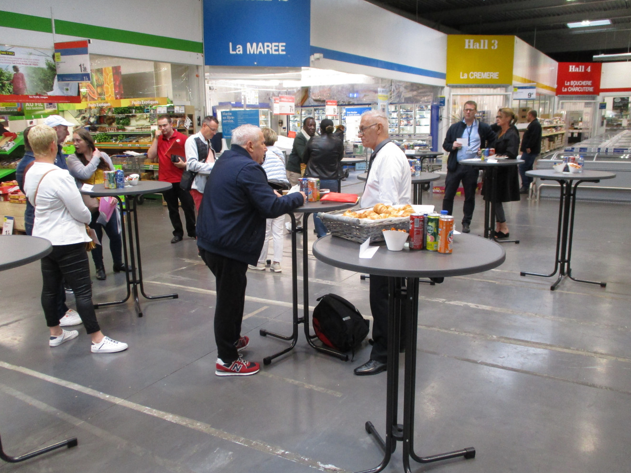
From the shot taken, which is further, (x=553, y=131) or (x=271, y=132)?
(x=553, y=131)

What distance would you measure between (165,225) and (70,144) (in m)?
1.81

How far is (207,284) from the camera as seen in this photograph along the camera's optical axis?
16.0 feet

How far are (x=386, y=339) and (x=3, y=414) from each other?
221cm

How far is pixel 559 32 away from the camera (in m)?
21.8

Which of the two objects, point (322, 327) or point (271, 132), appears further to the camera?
point (271, 132)

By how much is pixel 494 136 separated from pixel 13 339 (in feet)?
19.2

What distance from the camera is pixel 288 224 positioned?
23.6 feet

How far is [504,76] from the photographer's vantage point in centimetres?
1481

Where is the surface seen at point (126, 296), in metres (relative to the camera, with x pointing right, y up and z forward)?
(-1.72, -0.55, 4.47)

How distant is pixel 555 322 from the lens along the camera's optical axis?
385cm

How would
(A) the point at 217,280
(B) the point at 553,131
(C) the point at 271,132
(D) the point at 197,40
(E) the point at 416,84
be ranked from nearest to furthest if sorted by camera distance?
(A) the point at 217,280
(C) the point at 271,132
(D) the point at 197,40
(E) the point at 416,84
(B) the point at 553,131

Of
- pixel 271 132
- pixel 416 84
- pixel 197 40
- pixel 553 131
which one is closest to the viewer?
pixel 271 132

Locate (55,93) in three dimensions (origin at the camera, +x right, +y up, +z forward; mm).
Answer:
(-3463, 1899, 6510)

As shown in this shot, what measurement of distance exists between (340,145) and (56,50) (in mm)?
3934

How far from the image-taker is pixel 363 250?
2157 millimetres

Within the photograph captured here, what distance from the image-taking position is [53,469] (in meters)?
2.25

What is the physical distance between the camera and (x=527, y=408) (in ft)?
8.75

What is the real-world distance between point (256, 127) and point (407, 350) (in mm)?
1586

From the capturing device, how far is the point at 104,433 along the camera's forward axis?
251cm

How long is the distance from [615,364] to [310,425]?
2037 millimetres

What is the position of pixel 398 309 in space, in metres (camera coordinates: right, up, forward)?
(0.36, -0.32, 2.16)

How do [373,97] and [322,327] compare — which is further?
[373,97]
